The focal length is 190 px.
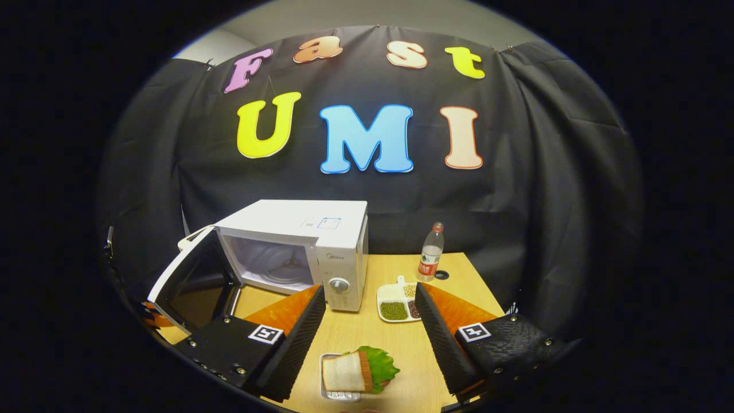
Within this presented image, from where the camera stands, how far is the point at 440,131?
600mm

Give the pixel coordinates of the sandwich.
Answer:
(350, 371)

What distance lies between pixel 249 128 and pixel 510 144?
3.650ft

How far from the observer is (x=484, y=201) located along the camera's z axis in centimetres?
64.5

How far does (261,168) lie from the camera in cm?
63.6

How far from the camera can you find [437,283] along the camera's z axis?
0.499 metres

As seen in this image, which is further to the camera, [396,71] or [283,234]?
[396,71]

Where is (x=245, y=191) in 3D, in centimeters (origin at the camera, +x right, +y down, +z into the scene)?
(-52.0, -9.0, 65.3)

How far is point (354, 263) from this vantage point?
1.124ft

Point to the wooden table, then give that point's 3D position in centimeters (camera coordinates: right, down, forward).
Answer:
[367, 332], at (-0.2, 32.2, 33.9)

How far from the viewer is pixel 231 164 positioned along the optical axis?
617 millimetres

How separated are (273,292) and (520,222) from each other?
3.374 ft

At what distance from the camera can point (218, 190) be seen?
0.636 metres

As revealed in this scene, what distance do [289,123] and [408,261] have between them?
0.742 metres

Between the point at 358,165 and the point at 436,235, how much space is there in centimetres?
38.2

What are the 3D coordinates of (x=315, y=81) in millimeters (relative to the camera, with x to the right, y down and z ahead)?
(-214, -595, 547)

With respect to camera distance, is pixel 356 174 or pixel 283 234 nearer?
pixel 283 234

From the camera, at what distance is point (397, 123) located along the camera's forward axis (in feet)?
1.972

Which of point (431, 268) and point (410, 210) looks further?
point (410, 210)
